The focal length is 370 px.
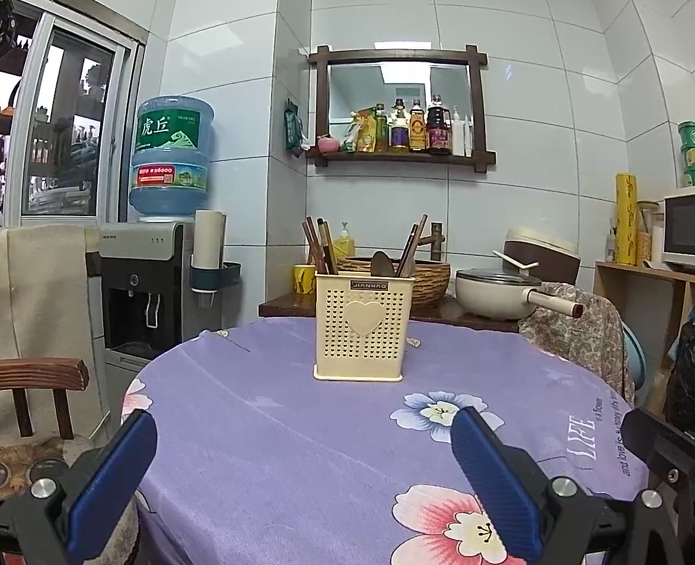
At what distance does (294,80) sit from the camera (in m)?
1.300

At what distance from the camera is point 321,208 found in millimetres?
1538

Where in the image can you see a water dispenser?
(149, 288)

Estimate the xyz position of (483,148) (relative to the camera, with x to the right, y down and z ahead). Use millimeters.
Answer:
(565, -545, 1349)

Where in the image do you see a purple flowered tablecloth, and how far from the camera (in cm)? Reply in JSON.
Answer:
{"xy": [303, 455], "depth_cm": 32.1}

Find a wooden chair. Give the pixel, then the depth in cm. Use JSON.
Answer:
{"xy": [19, 390], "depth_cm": 37.8}

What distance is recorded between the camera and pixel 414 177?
4.766 ft

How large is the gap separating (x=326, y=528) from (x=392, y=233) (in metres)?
1.341

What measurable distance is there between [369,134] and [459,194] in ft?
1.427

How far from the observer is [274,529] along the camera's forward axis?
0.704 feet

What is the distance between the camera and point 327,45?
1.440 m

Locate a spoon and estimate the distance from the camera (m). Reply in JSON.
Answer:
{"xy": [382, 263], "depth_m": 0.556}

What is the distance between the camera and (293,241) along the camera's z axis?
141.9 cm

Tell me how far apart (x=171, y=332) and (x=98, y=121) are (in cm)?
81.6

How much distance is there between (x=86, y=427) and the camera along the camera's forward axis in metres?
0.915

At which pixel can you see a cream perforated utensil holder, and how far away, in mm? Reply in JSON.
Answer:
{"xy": [361, 326], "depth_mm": 519}

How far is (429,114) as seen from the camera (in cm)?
131.8

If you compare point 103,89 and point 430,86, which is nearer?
point 103,89

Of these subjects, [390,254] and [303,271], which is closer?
[303,271]

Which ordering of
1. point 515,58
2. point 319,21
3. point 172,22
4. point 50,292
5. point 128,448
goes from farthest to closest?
1. point 319,21
2. point 515,58
3. point 172,22
4. point 50,292
5. point 128,448

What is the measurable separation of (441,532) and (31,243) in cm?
110.5

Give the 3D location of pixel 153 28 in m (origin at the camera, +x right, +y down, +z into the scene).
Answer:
(-0.738, -1.058, 1.056)
